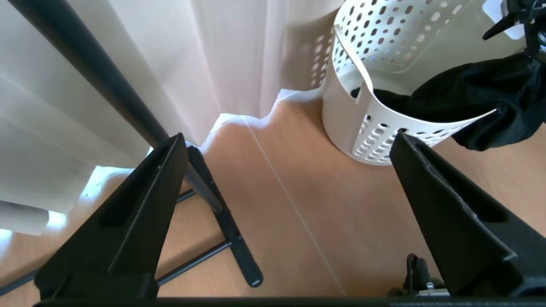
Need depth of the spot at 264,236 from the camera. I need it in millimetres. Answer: Roughly 735 millimetres.
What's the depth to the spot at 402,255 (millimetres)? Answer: Roughly 720 millimetres.
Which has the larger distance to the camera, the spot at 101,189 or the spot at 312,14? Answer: The spot at 101,189.
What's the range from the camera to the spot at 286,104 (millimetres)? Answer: Roughly 895 millimetres.
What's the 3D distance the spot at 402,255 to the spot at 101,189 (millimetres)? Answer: Roughly 835 millimetres.
